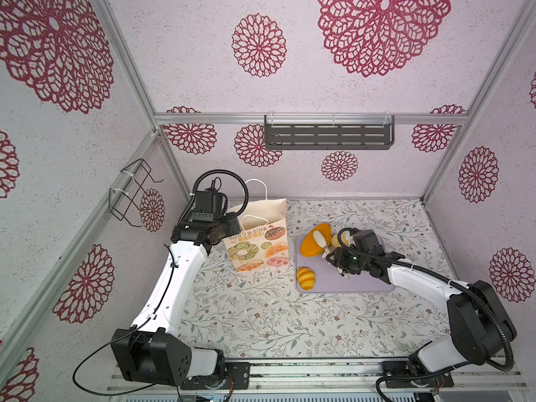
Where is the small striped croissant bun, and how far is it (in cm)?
(306, 276), 92.9 cm
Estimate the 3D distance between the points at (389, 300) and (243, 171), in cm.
82.4
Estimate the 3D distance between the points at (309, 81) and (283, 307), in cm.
79.9
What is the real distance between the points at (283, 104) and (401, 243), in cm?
74.4
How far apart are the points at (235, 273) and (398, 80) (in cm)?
92.0
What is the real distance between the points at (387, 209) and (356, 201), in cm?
15.0
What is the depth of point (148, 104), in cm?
89.0
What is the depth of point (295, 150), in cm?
109.1
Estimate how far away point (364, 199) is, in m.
1.24
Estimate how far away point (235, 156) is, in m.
1.10
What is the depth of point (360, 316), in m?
0.88
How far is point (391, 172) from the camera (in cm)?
116.9
